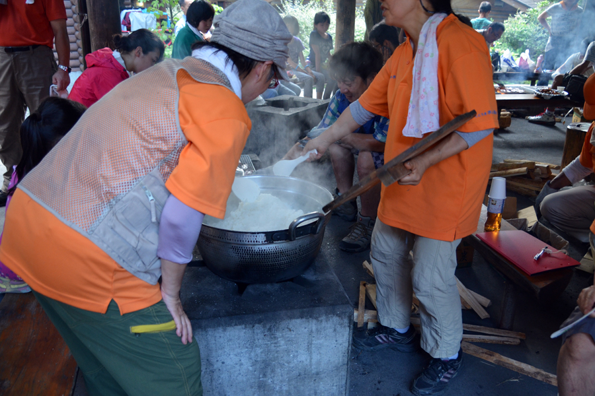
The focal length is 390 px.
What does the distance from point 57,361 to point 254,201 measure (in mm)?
1501

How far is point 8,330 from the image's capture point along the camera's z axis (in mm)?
2525

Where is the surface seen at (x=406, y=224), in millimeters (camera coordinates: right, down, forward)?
(602, 148, 2166)

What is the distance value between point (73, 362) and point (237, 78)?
78.3 inches

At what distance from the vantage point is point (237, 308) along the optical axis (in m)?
1.95

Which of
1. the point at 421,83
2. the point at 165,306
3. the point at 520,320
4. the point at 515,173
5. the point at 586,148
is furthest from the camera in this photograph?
the point at 515,173

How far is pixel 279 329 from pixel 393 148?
115cm

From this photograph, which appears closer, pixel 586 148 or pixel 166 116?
pixel 166 116

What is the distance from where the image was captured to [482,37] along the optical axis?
190 cm

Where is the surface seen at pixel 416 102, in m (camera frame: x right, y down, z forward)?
(0.57, -0.46, 1.87)

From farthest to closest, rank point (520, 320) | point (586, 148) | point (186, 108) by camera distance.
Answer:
point (586, 148) > point (520, 320) > point (186, 108)

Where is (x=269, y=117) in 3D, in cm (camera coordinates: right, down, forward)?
(-42, -121, 591)

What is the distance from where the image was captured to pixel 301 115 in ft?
20.0

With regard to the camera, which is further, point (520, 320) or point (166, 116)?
point (520, 320)

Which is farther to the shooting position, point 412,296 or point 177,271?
point 412,296

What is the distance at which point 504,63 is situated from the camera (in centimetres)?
1520

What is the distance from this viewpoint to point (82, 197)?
4.08 ft

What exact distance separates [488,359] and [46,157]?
8.78ft

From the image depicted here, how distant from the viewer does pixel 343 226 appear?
4.42 metres

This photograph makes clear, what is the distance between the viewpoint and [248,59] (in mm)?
1424

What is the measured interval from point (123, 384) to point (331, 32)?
21332 millimetres

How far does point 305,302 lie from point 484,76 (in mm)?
1372

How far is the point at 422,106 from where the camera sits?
1.83 m
